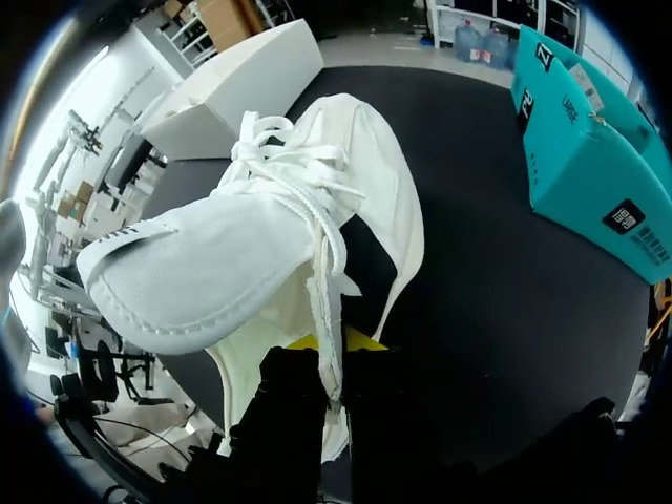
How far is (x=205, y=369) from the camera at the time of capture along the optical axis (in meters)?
0.238

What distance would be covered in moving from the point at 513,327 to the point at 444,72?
44.8cm

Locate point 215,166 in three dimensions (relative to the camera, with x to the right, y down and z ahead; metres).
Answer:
(-0.237, -0.158, 0.369)

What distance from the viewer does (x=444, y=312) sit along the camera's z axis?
18.7cm

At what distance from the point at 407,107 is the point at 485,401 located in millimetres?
398

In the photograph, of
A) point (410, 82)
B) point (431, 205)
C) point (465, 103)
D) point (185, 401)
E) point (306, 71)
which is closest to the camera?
point (431, 205)

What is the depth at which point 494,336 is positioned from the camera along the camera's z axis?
6.44 inches

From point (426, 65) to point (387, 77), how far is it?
10.9cm

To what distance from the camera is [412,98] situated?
29.0 centimetres

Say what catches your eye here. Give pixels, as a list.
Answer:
- white shoe (253, 253)

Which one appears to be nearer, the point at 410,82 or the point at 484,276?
the point at 484,276

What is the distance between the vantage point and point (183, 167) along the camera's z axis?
42.5 centimetres

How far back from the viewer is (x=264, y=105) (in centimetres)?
29.9

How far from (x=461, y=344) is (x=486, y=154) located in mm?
234

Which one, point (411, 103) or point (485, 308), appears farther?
point (411, 103)

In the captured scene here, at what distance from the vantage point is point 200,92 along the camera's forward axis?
452mm

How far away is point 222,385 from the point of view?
0.223 metres

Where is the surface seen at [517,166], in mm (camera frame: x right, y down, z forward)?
(238, -106, 207)
